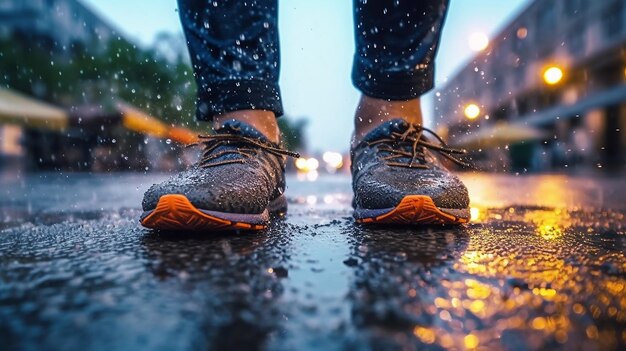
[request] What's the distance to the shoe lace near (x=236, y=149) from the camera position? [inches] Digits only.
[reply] 29.6
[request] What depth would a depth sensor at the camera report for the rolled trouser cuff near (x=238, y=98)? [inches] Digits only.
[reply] 31.5
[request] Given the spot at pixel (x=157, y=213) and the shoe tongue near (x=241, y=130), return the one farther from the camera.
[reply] shoe tongue near (x=241, y=130)
